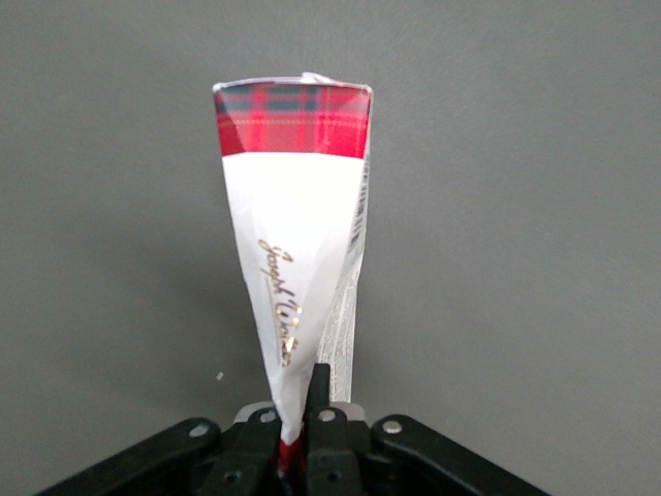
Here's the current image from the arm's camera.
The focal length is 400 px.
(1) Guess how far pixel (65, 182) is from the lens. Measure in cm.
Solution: 25.0 cm
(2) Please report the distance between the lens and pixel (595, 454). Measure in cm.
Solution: 29.2 cm
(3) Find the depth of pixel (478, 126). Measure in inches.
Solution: 9.6 in
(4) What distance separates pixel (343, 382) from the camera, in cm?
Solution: 26.4 cm
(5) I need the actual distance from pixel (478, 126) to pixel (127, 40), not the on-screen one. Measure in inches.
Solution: 8.5 in
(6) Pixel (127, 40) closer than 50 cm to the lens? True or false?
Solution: true
